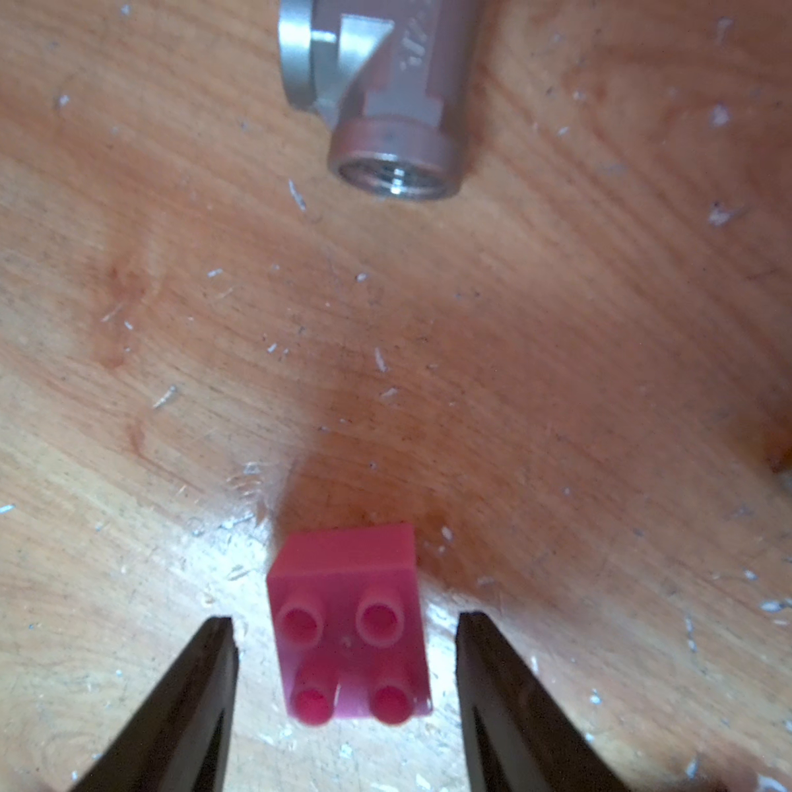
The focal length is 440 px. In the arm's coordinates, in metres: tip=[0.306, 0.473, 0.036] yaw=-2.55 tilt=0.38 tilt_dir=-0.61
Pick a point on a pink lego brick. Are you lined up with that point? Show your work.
Pink lego brick: pixel (350, 631)
Spot straight below the gripper: (348, 640)
Offset right in the picture ≈ 0.001 m
Offset up in the picture ≈ 0.005 m
Picture right, in the arm's axes = (cos(yaw), sin(yaw)) = (cos(-2.55), sin(-2.55)) = (-0.830, -0.558)
Picture up, in the arm's axes = (-sin(yaw), cos(yaw)) = (0.558, -0.830)
Move = offset right * picture right + offset up * picture up = 0.001 * (-0.830, -0.558) + 0.005 * (0.558, -0.830) = (0.002, -0.005) m
New position = tip + move = (0.306, 0.473) + (0.002, -0.005) = (0.308, 0.468) m
Distance to move = sqrt(0.002^2 + (-0.005)^2) = 0.005 m
Lined up (within 0.02 m)? 0.005 < 0.02, so yes
